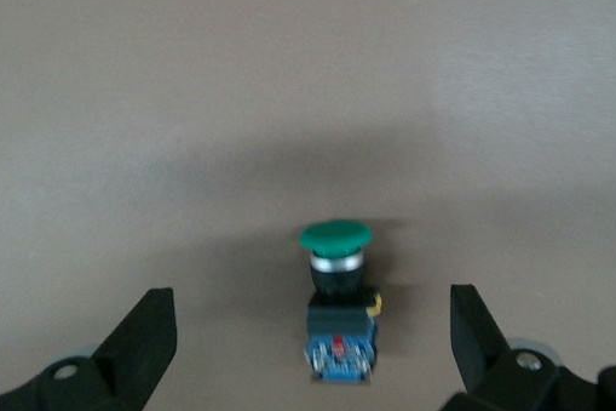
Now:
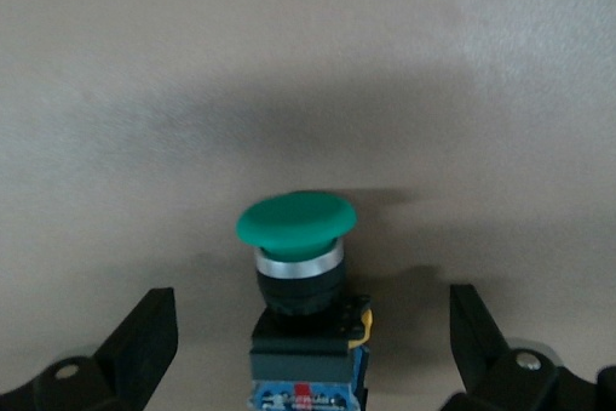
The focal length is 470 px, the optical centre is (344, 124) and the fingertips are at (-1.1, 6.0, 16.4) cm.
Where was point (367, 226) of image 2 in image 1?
[378, 241]
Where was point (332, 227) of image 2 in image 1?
[357, 240]
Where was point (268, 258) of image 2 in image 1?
[317, 258]
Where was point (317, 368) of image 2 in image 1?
[350, 326]
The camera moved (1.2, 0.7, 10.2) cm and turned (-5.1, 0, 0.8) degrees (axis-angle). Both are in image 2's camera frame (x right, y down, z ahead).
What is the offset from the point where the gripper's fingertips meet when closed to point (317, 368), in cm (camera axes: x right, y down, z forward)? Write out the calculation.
In image 1: (350, 326)
Lens distortion: small
With the camera's turn undone = (350, 326) rotated by (5.1, 0, -0.8) degrees = (352, 278)
Parallax in y = 278 - 368 = -90 px
Pixels from centre = 278 - 124 = 154 px
Depth = (focal length × move down - pixels from centre × move ahead) / parallax = (470 × 0.7 - 154 × 10.2) / (-90) = (329 - 1570.8) / (-90) = -1241.8 / (-90) = 13.8 cm
Right of the camera = (x - centre x) × depth / focal length = (317 - 344) × 13.8 / 470 = -0.8 cm
Down from the camera = (y - centre y) × depth / focal length = (368 - 124) × 13.8 / 470 = 7.2 cm
Offset = (right, down, depth) - fingertips = (-0.8, 7.2, 13.8) - (-1.1, 6.0, 16.4) = (0.3, 1.2, -2.6) cm
Between the fingers? maybe
